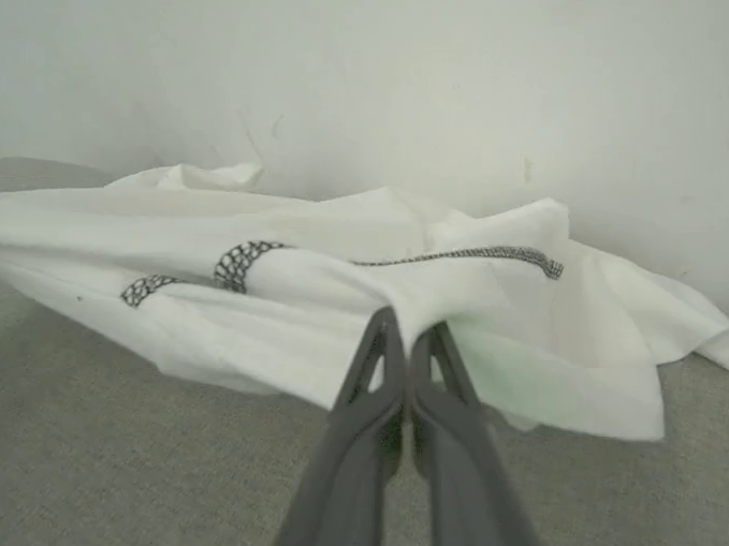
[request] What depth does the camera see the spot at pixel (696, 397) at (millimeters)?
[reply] 239 millimeters.
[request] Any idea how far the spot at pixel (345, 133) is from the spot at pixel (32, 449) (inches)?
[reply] 11.1 inches.
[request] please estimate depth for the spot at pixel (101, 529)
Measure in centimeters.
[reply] 21.7 centimeters.
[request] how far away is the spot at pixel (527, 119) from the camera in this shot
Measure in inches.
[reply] 13.1 inches.
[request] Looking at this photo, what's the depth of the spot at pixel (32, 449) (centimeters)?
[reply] 24.9 centimeters.
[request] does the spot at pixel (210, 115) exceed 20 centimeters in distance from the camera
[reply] Yes.
